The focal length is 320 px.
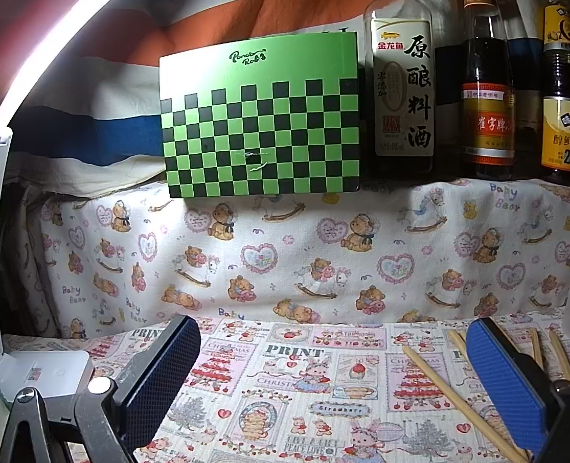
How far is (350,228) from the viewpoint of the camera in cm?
28.5

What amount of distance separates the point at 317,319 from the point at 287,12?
357mm

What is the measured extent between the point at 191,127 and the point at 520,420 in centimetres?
28.4

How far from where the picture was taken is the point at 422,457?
149 millimetres

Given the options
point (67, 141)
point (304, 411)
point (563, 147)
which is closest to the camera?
point (304, 411)

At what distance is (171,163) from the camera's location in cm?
27.1

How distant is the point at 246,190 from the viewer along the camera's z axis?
26.8cm

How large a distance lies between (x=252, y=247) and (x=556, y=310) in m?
0.361

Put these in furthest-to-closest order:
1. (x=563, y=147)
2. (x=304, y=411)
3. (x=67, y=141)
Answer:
(x=67, y=141) → (x=563, y=147) → (x=304, y=411)

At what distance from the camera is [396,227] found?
0.908 feet

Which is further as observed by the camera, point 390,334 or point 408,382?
point 390,334

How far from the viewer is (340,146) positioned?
24.0 cm

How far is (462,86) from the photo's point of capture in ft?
0.874

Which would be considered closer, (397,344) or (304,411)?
(304,411)

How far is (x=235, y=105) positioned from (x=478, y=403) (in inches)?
12.14

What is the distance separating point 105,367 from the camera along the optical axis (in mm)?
276

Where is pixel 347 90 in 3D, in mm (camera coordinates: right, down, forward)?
(46, -110, 223)

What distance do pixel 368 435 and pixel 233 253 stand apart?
0.207 meters

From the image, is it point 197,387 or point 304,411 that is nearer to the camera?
point 304,411

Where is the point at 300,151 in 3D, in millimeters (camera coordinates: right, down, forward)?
(12, -64, 247)

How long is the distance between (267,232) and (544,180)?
0.319 m

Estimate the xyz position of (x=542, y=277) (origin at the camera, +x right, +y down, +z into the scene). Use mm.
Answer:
(283, 54, 260)

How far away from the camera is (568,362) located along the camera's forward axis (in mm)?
182
